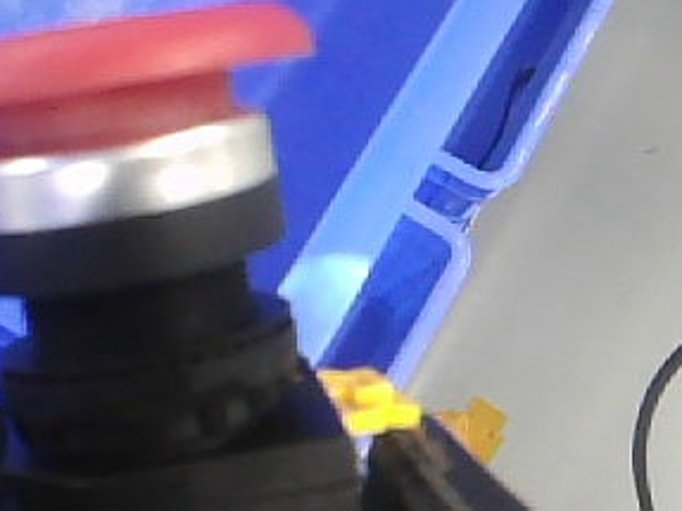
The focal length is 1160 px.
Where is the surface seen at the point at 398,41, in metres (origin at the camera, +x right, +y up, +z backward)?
(0.023, 0.089, -0.490)

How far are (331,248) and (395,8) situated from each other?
26.3cm

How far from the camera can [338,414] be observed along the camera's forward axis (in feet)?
0.356

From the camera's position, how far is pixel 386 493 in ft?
0.348

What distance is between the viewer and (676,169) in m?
1.457

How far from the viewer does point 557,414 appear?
4.205 ft

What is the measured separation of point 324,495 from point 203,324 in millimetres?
19

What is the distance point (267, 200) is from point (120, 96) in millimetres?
18

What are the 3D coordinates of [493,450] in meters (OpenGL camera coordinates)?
(0.151, -0.197, -1.223)

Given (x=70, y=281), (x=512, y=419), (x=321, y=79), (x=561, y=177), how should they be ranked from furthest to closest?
(x=561, y=177), (x=512, y=419), (x=321, y=79), (x=70, y=281)

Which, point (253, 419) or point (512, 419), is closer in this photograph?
point (253, 419)

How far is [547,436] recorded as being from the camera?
1270 mm

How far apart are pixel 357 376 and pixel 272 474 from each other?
0.076 ft

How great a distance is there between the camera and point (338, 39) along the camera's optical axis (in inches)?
19.05

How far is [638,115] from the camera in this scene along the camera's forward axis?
1.487 m

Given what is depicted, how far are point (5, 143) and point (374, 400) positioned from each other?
4.5 centimetres

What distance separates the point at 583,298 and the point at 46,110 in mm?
1289

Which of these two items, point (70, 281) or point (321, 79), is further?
point (321, 79)

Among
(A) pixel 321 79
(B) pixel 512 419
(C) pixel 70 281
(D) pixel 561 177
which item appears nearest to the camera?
(C) pixel 70 281

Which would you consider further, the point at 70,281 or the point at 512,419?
the point at 512,419

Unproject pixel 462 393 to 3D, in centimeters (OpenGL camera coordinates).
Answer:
(12.7, -14.6, -127.8)

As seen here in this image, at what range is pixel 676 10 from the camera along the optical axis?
1574 mm

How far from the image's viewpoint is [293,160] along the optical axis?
456mm
